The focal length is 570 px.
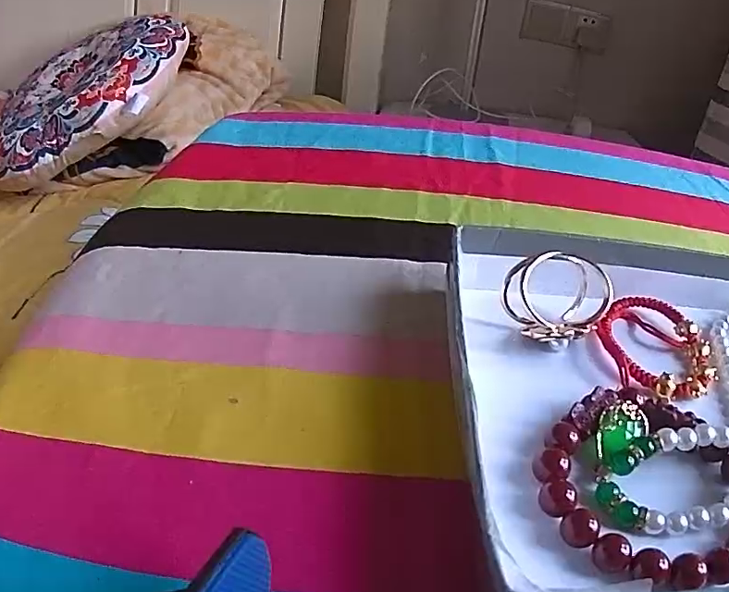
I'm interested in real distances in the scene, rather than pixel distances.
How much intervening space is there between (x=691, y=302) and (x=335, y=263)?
0.177 metres

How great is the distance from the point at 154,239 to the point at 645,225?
0.298 metres

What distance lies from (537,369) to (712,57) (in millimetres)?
1145

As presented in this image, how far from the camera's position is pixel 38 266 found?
23.20 inches

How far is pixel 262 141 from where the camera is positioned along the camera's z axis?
0.431m

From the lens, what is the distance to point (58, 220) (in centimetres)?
69.9

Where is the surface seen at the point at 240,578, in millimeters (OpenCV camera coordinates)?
(-27, 53, 100)

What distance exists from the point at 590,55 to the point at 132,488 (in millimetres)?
1141

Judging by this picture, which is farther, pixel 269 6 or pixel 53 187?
pixel 269 6

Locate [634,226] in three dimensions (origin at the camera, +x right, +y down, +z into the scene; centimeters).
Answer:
(16.8, -4.8, 33.3)

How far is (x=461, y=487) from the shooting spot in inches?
6.56

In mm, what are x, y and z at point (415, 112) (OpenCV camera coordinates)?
(82, -342, 1027)

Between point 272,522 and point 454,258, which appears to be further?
point 454,258

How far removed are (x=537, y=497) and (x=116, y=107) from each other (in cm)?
73.4

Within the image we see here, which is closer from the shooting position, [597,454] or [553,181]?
[597,454]

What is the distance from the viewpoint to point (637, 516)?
0.144 metres

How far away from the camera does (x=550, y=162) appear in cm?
42.3

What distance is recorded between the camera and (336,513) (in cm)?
15.9

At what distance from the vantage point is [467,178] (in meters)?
0.378

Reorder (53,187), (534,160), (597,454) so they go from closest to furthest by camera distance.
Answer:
1. (597,454)
2. (534,160)
3. (53,187)

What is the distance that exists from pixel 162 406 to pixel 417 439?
9.3cm

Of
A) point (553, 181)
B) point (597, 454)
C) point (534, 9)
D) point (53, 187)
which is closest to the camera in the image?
point (597, 454)

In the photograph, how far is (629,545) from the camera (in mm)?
134
